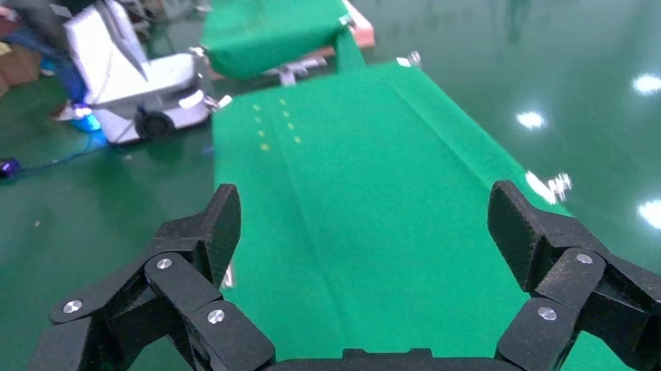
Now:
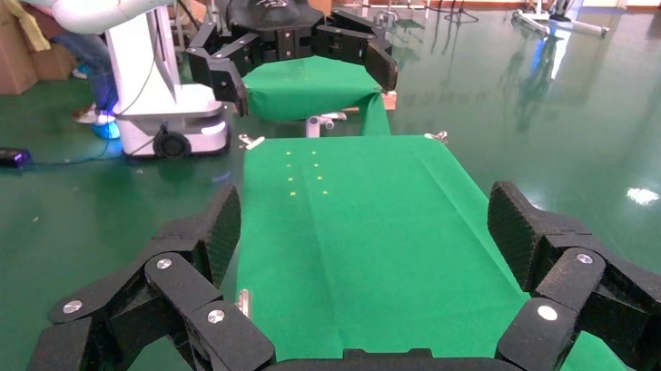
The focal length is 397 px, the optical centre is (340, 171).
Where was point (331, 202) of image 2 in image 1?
[305, 149]
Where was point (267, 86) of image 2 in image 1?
[229, 43]
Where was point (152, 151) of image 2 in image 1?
[136, 135]
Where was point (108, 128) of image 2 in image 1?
[88, 120]
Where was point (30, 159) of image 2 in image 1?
[18, 166]
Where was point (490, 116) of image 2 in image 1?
[477, 31]
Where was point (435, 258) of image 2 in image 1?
[417, 186]
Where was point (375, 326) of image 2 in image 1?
[360, 266]
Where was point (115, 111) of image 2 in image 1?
[88, 101]
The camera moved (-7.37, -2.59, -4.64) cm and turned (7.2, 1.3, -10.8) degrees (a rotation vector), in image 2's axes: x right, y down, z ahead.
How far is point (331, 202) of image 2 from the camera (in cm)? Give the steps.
Match in image 1: (305, 149)
Lens distortion: small
Corrected for the turn = (305, 149) rotated by (-7.2, -1.3, 10.8) degrees = (296, 192)
Shift in x = 296 − 331 = -35 px
Pixels from centre = 296 − 340 = -44 px
Depth = (focal length × move right − pixels from centre × move ahead) ÷ shift = (397 × (-7.37) − (-44) × (-4.64)) ÷ (-35) = (-2925.89 − 204.16) ÷ (-35) = -3130.05 ÷ (-35) = 89.4 cm
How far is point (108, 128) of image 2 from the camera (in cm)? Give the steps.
Match in image 1: (88, 120)
Lens distortion: small
Corrected for the turn = (88, 120) rotated by (-7.2, -1.3, 10.8) degrees = (89, 123)
Shift in x = 89 − 108 = -19 px
Pixels from centre = 89 − 340 = -251 px
Depth = (focal length × move right − pixels from centre × move ahead) ÷ shift = (397 × (-7.37) − (-251) × (-4.64)) ÷ (-19) = (-2925.89 − 1164.64) ÷ (-19) = -4090.53 ÷ (-19) = 215.3 cm
